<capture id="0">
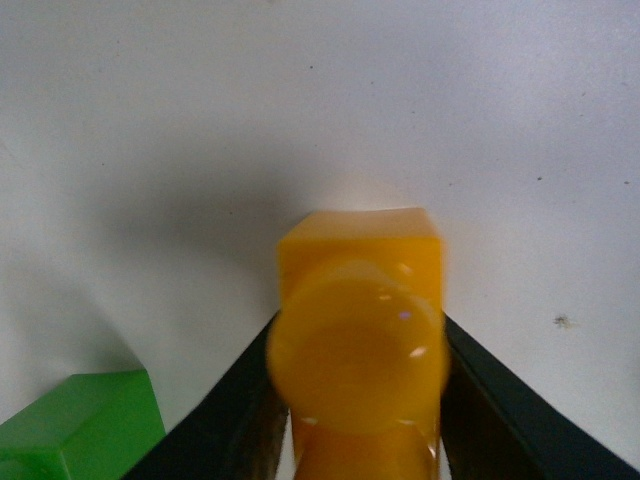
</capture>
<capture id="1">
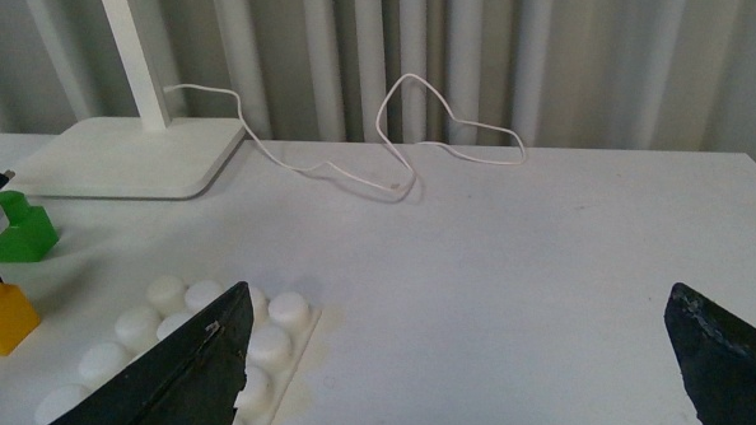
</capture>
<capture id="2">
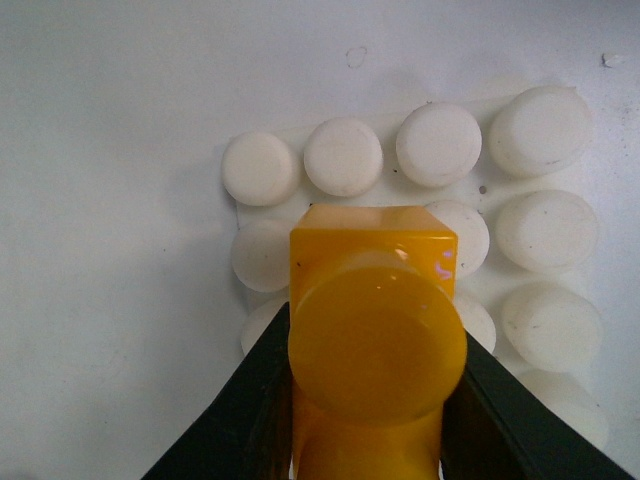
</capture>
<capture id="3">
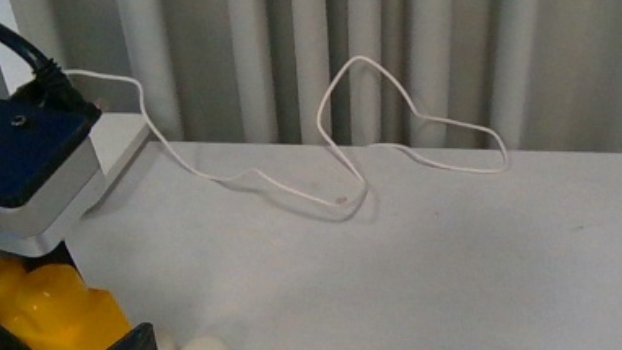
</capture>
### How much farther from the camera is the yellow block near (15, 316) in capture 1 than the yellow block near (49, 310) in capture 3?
8.2 cm

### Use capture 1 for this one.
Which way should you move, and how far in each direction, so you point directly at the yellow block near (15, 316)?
left 28.0 cm / down 18.5 cm

